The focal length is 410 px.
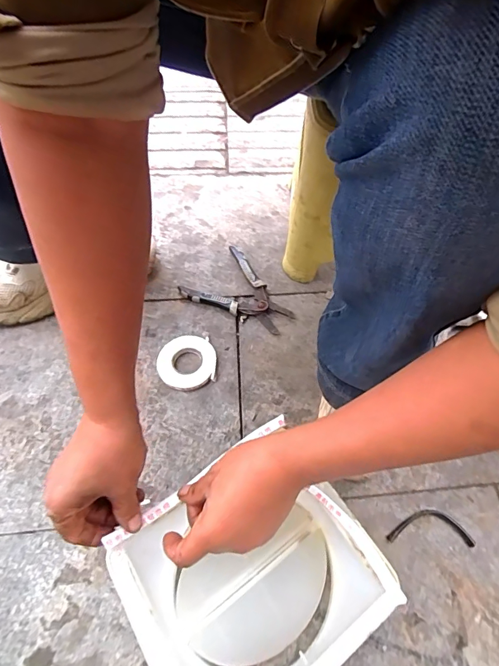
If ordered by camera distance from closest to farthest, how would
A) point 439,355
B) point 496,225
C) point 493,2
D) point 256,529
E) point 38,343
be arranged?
point 493,2
point 496,225
point 439,355
point 256,529
point 38,343

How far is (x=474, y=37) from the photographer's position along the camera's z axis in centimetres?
13.4

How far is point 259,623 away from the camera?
1.359ft

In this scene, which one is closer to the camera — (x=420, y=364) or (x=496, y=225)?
(x=496, y=225)

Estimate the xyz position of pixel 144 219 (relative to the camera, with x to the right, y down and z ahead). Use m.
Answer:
(-0.076, -0.086, 0.312)

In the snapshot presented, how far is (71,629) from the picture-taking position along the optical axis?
444 mm

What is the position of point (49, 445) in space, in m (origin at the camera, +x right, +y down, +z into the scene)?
(-0.240, 0.135, 0.541)

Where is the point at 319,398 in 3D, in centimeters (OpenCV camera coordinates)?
(9.7, 8.5, 54.9)

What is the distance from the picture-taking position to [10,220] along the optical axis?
496 millimetres

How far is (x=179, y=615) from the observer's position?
1.367ft

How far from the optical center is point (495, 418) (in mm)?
222

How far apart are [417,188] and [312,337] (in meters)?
0.432

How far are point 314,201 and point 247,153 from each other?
1.175 ft

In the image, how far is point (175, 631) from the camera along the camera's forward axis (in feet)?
1.343

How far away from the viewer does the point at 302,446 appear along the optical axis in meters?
0.304

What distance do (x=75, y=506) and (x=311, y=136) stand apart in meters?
0.470

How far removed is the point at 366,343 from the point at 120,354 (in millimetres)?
199

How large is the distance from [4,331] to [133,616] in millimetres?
447

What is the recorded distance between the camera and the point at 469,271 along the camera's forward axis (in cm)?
20.1

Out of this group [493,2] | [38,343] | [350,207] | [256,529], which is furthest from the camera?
[38,343]

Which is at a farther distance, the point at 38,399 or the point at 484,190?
the point at 38,399

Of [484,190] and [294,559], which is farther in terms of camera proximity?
[294,559]

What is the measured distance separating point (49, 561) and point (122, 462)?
228 millimetres
